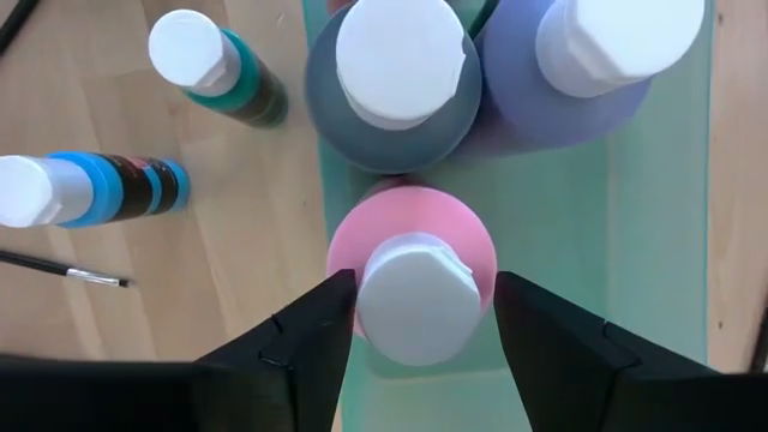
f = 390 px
In this photo, which way should my eyes move to go from the purple bottle at pixel (564, 83) to the pink paint bottle at pixel (412, 259), right or left?
left
To make the purple bottle at pixel (564, 83) bump the pink paint bottle at pixel (412, 259) by a sideways shove, should the shove go rightward or leftward, as the camera sees it?
leftward
